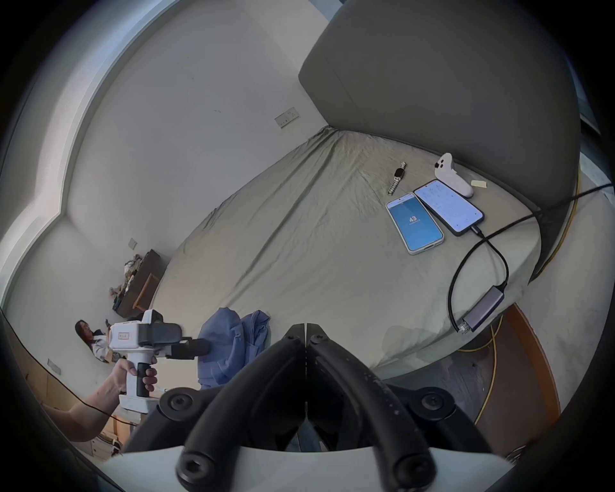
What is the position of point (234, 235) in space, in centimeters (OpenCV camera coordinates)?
(-33.4, -5.1, 79.3)

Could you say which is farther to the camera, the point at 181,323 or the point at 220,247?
the point at 220,247

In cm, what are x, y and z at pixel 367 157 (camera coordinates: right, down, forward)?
(21.6, -32.0, 57.9)

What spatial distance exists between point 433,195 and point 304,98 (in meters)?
1.31

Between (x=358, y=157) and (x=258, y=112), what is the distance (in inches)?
39.86

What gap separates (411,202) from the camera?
342 mm

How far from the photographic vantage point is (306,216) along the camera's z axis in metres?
0.54

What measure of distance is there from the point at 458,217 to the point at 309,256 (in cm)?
32.6

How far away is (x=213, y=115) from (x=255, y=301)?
56.26 inches

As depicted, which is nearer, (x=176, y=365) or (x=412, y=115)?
(x=412, y=115)

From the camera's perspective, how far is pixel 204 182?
135.8cm

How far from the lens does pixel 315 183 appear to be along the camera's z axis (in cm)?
66.4

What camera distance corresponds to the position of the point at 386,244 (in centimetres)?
32.4

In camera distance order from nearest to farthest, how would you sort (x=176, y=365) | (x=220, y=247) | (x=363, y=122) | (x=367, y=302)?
(x=367, y=302) < (x=176, y=365) < (x=363, y=122) < (x=220, y=247)

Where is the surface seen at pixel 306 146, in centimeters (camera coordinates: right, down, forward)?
(-0.6, -70.5, 116.2)

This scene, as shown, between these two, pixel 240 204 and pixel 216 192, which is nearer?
pixel 240 204

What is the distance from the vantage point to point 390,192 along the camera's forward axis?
40.1 cm

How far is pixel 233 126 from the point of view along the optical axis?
44.70 inches

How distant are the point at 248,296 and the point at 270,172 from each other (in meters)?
1.00

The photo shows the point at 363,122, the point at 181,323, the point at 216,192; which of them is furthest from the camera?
the point at 216,192

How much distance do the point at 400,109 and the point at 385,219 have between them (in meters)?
0.35

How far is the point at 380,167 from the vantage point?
495 millimetres

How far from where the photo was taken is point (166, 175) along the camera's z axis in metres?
1.22
